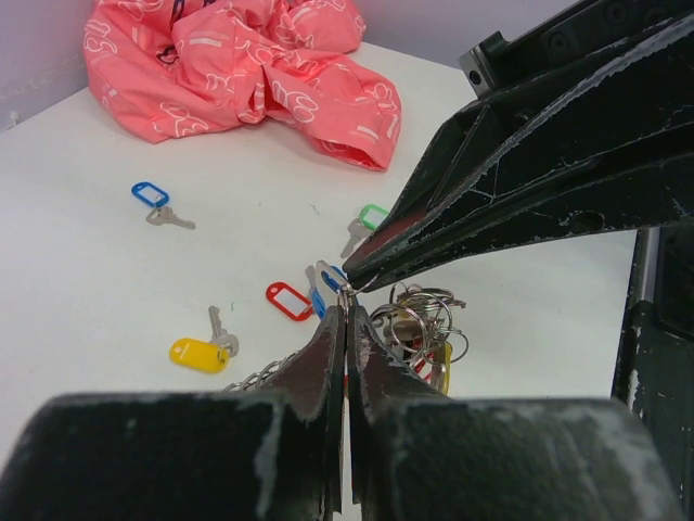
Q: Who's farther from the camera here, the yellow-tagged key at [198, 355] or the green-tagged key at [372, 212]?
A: the green-tagged key
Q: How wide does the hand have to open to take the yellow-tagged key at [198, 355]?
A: 0.8 inches
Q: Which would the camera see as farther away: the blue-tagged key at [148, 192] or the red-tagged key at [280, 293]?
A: the blue-tagged key
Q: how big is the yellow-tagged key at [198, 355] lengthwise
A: 1.8 inches
